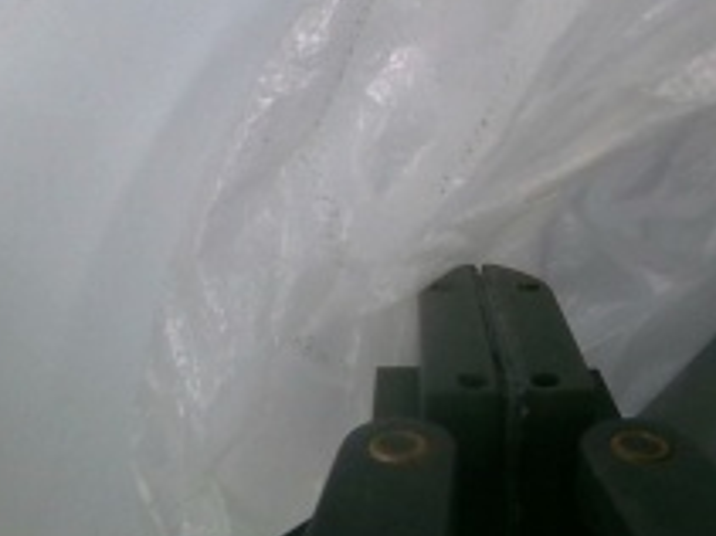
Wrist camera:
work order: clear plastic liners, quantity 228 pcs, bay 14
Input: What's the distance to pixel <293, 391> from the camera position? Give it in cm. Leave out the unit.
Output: 10.8
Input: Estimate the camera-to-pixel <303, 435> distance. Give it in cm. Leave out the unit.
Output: 10.8
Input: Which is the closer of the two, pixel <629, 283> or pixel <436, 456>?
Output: pixel <436, 456>
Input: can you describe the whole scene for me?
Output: a dark gripper with its two fingers shut reaches in from the bottom of the frame. behind it is wrinkled, see-through plastic that catches the light, with a smooth pale surface off to the left. the picture is a bit blurry.
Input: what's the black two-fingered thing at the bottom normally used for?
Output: it's used for gripping and picking things up.
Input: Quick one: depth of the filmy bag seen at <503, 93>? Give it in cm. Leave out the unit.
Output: 10.5
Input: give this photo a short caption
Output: closed black gripper against crinkled clear plastic
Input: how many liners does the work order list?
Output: 228 pcs
